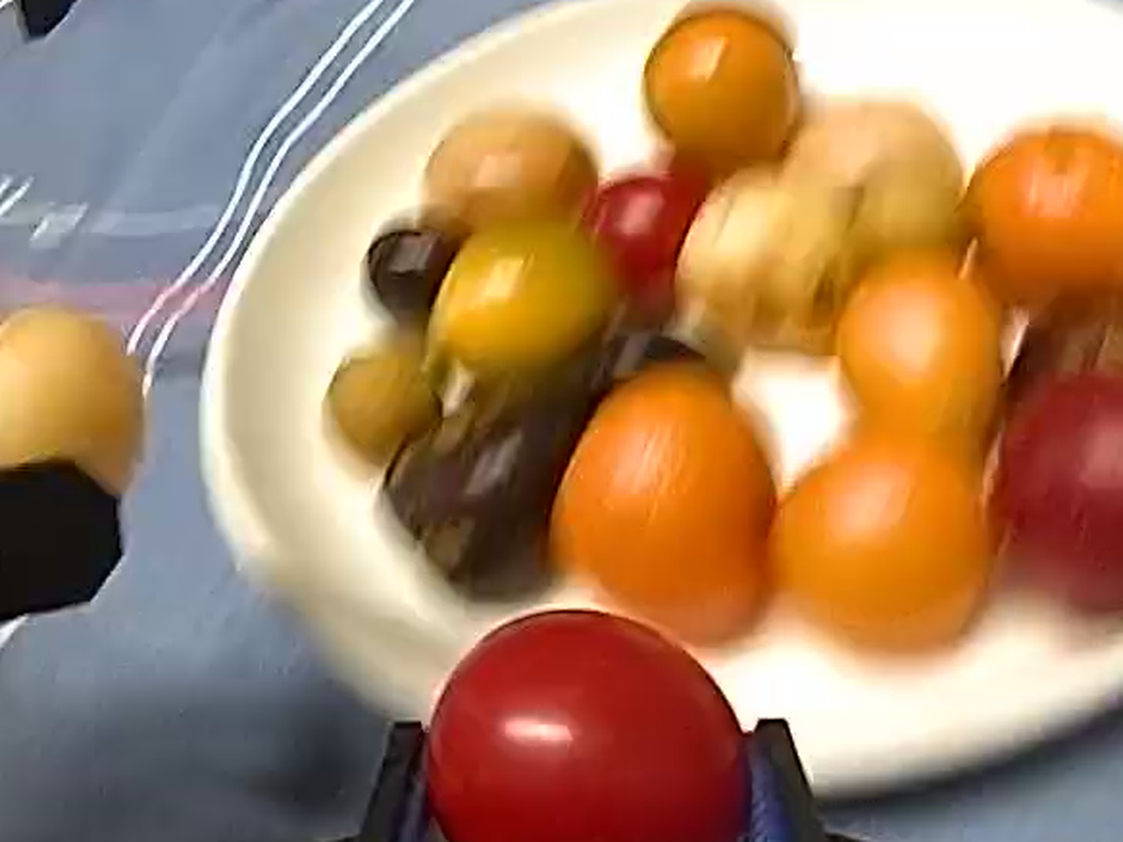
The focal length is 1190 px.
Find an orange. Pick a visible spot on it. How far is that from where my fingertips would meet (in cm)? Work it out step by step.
Where the fingertips would meet: pixel (607, 785), depth ≈ 12.9 cm
Orange: pixel (662, 516), depth ≈ 19.3 cm
Ahead = object depth − fingertip depth = 19.3 − 12.9 = 6.4 cm
Right of the fingertips ≈ 0.9 cm
Down from the fingertips ≈ -2.7 cm
Total distance = √(ahead² + right² + down²) = √(6.4² + 0.9² + (-2.7)²) = 7.0 cm
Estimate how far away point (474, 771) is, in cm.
10.6
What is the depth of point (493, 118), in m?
0.29
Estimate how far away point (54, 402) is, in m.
0.14
